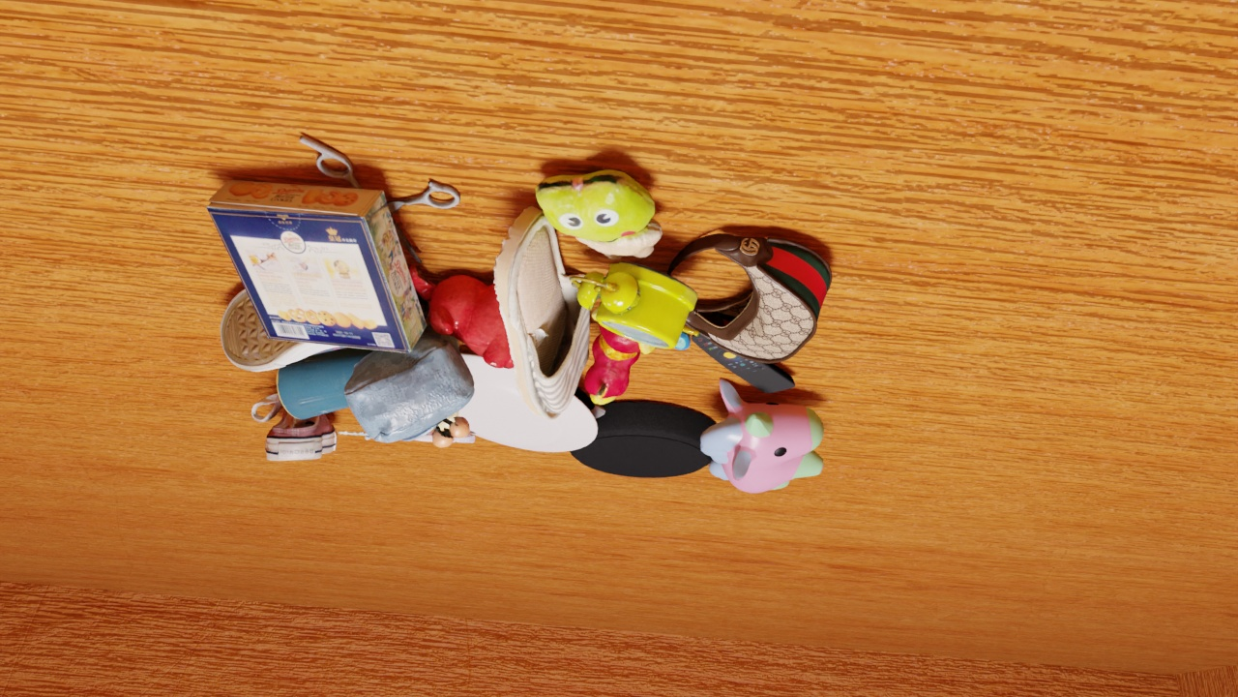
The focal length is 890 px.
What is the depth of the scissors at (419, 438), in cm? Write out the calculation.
Edge pixels: (337, 434), (476, 437)
Actual size across the view ≈ 18.0 cm
Size in pixels = √((476 - 337)² + (437 - 434)²) = 139 px
Distance = focal length · actual size / size in pixels = 890 · 18.0 / 139 = 115.3 cm
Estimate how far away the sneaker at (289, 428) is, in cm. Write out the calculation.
Edge pixels: (253, 419), (331, 419)
Actual size across the view ≈ 9.8 cm
Size in pixels = 331 - 253 = 78 px
Distance = focal length · actual size / size in pixels = 890 · 9.8 / 78 = 111.8 cm
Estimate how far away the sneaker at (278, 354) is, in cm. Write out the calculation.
Edge pixels: (236, 295), (336, 350)
Actual size across the view ≈ 11.4 cm
Size in pixels = √((336 - 236)² + (350 - 295)²) = 114 px
Distance = focal length · actual size / size in pixels = 890 · 11.4 / 114 = 89.0 cm
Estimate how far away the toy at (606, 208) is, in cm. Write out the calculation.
Edge pixels: (538, 206), (655, 206)
Actual size across the view ≈ 9.4 cm
Size in pixels = 655 - 538 = 117 px
Distance = focal length · actual size / size in pixels = 890 · 9.4 / 117 = 71.5 cm
